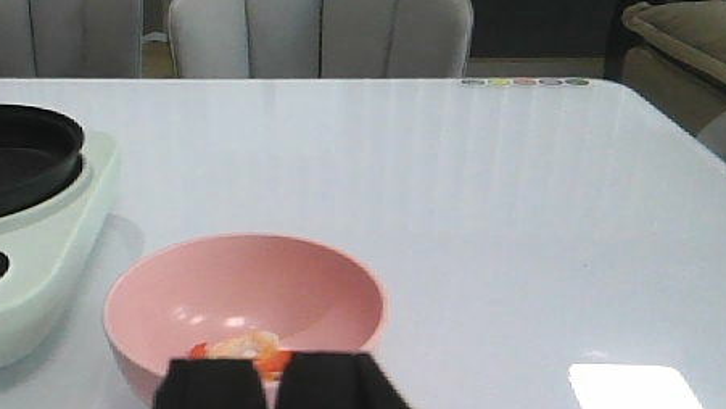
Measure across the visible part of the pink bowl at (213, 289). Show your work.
True size ≈ 13.1 cm
Opposite edges: (108, 335), (371, 273)
Size in pixels = √((371 − 108)² + (335 − 273)²) = 270 px
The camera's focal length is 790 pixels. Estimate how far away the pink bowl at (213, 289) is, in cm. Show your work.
Distance = focal length × true size ÷ size in pixels = 790 × 13.1 ÷ 270 = 38.3 cm
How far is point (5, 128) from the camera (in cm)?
56.7
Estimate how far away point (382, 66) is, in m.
1.308
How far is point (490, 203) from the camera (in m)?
0.599
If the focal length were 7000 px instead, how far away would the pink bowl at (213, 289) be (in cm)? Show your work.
Distance = focal length × true size ÷ size in pixels = 7000 × 13.1 ÷ 270 = 339.6 cm
